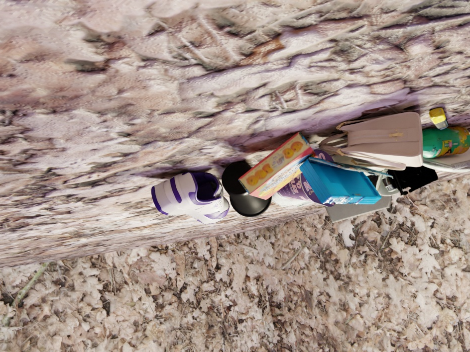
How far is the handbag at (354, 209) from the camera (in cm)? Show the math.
Edge pixels: (328, 215), (391, 199)
Real size across the view ≈ 20.0 cm
Apparent size = √((391 − 328)² + (215 − 199)²) = 65 px
Focal length ≈ 460 px
Distance = focal length × real size ÷ apparent size = 460 × 20.0 ÷ 65 = 141.5 cm
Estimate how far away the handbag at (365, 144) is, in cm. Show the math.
Edge pixels: (319, 144), (421, 126)
Real size across the view ≈ 20.1 cm
Apparent size = √((421 − 319)² + (144 − 126)²) = 104 px
Distance = focal length × real size ÷ apparent size = 460 × 20.1 ÷ 104 = 88.9 cm
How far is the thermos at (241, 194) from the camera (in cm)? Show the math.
Edge pixels: (228, 165), (259, 215)
Real size across the view ≈ 13.6 cm
Apparent size = √((259 − 228)² + (215 − 165)²) = 59 px
Distance = focal length × real size ÷ apparent size = 460 × 13.6 ÷ 59 = 106.0 cm
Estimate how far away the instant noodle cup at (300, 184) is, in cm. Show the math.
Edge pixels: (276, 203), (332, 204)
Real size across the view ≈ 13.3 cm
Apparent size = √((332 − 276)² + (204 − 203)²) = 56 px
Distance = focal length × real size ÷ apparent size = 460 × 13.3 ÷ 56 = 109.2 cm
